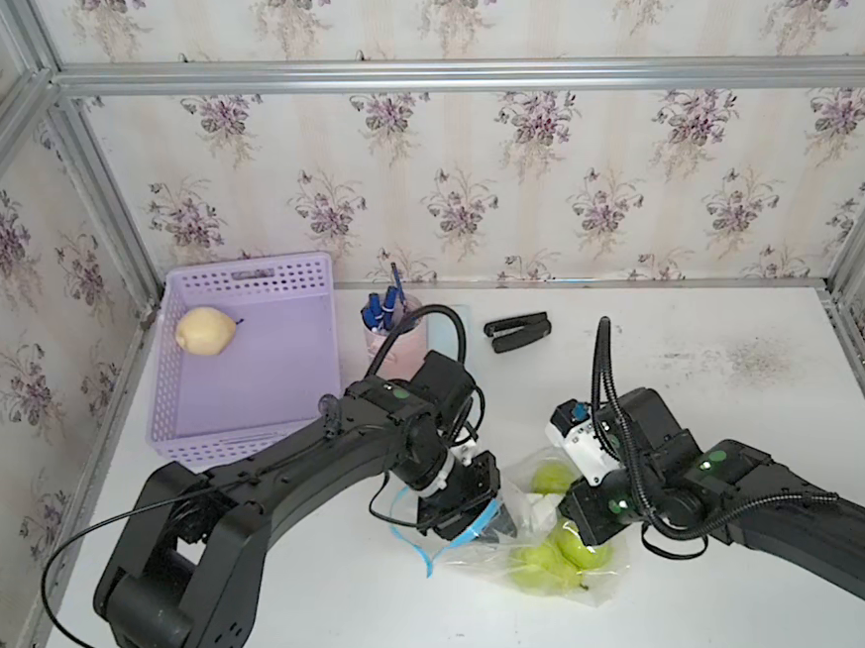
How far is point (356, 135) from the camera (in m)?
1.06
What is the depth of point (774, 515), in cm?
56.0
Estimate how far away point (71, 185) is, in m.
1.04
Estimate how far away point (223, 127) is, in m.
1.04
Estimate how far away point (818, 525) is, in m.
0.54
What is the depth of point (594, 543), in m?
0.75
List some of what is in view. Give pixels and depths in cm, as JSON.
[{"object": "black stapler", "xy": [518, 330], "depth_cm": 113.7}]
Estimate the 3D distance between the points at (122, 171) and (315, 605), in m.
0.71
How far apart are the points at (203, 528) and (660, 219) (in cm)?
89.8
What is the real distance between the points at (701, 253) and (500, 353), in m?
0.40
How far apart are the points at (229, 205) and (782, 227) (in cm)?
89.4
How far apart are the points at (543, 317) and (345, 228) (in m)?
0.35
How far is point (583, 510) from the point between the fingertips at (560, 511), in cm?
10.9
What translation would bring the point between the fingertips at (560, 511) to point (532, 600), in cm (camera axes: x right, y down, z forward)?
-3.2, 10.9, 1.1
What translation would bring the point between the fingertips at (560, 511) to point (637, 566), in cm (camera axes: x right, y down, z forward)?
10.4, 8.1, 5.8
